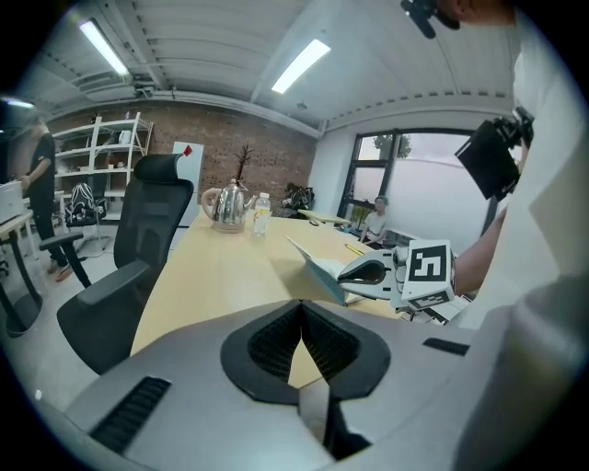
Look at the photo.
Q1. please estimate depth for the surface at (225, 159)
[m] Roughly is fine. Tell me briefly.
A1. Maybe 2.6 meters.

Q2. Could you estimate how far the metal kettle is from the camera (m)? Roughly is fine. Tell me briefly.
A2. Around 0.6 meters.

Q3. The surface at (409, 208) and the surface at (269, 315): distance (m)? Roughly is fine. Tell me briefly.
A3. 2.7 meters

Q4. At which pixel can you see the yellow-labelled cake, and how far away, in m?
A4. No yellow-labelled cake in view, so I can't say.

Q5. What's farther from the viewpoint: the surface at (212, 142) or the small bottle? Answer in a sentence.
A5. The surface at (212, 142) is further away.

